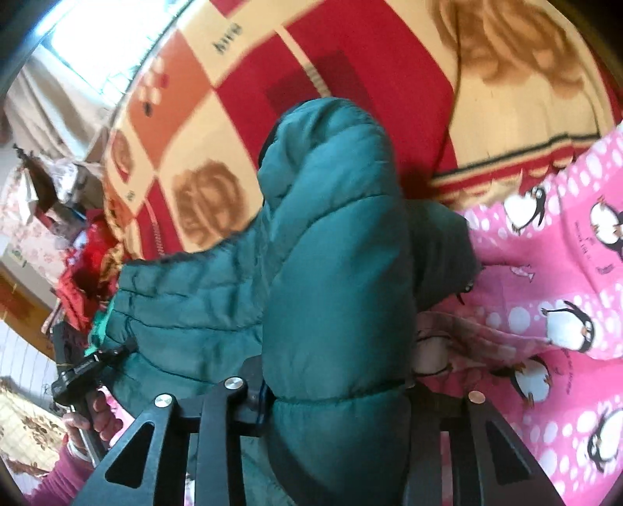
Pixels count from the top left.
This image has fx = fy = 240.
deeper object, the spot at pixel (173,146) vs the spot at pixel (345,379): the spot at pixel (173,146)
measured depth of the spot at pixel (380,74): 0.172 meters
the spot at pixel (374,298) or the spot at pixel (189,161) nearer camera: the spot at pixel (374,298)
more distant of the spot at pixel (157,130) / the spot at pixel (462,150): the spot at pixel (157,130)
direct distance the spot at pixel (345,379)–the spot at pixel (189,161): 0.412 meters
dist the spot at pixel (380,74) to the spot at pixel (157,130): 0.410 meters
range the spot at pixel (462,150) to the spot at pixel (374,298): 0.206 meters
